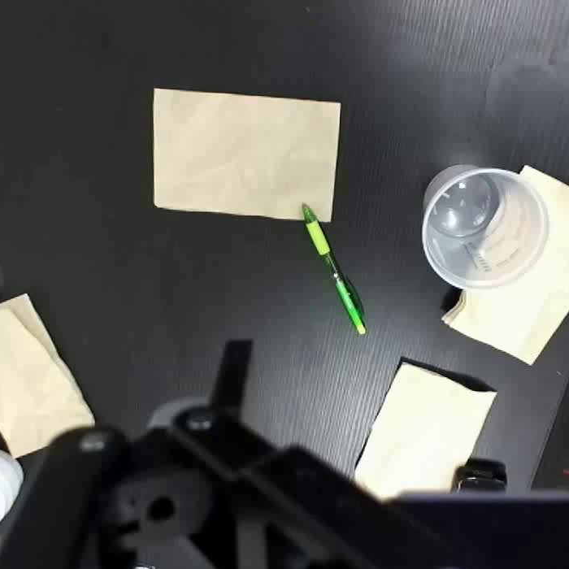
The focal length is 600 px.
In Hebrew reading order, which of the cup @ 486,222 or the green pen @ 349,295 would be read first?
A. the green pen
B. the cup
B
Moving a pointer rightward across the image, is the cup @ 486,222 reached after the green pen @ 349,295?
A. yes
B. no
A
